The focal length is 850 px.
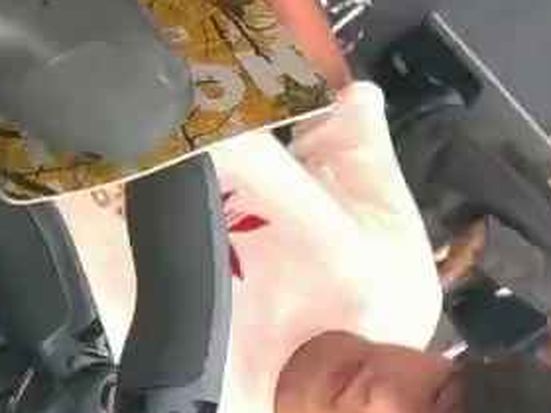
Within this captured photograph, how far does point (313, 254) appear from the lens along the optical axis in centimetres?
91.6

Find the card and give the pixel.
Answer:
(185, 12)

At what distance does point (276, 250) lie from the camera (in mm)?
916

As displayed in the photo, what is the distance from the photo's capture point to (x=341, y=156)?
103.1 cm

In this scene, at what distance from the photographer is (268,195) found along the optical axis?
3.051 feet
